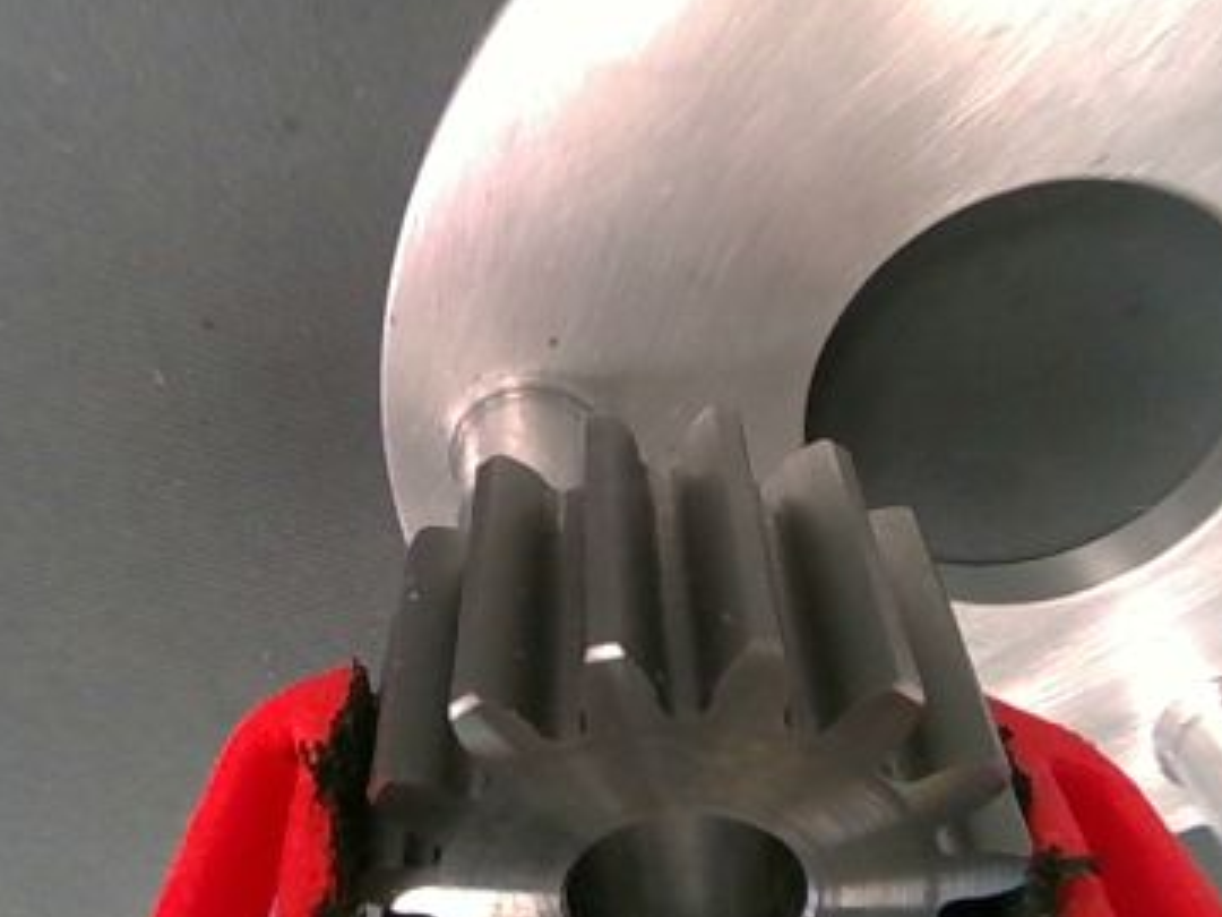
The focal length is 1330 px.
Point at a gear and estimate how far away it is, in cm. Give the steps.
Pixel: (690, 779)
Opposite edges: (373, 782), (987, 718)
Size in the image = √((987 − 373)² + (782 − 718)²) = 617 px
Physical size ≈ 3.6 cm
Depth = focal length × physical size / size in the image = 1330 × 3.6 / 617 = 7.8 cm
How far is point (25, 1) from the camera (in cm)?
11.9
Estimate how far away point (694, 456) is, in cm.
8.9
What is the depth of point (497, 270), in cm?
12.8
